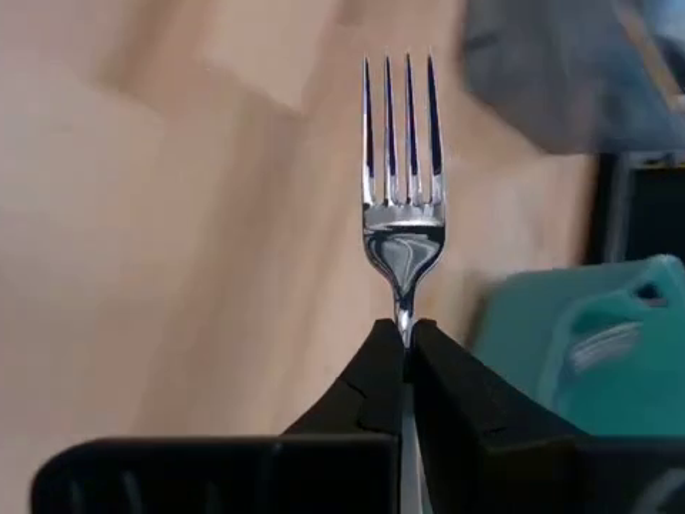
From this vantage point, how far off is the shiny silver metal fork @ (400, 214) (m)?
0.115
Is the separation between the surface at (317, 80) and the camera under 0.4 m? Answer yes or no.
Yes.
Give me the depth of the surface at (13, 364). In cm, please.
12.1
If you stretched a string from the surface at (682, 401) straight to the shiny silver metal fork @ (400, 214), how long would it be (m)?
0.256
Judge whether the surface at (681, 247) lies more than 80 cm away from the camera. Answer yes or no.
Yes.
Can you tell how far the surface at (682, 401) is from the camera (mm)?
260
